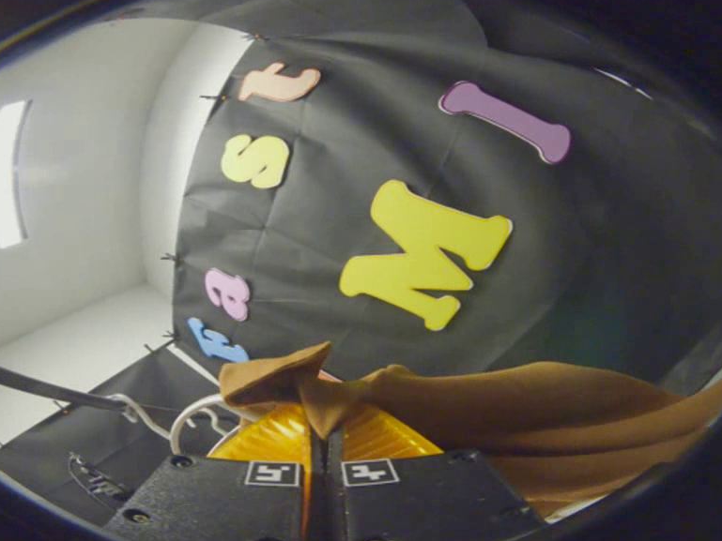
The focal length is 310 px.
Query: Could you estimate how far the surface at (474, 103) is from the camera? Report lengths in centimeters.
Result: About 43.5 centimeters.
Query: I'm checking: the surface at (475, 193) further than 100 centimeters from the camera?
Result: Nope.
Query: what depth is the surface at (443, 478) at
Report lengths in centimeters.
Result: About 6.1 centimeters.
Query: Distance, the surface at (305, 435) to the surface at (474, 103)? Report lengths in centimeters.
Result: About 58.5 centimeters.
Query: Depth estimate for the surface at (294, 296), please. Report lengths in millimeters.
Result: About 797 millimeters.
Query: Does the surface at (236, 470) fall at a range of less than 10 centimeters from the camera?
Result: Yep.
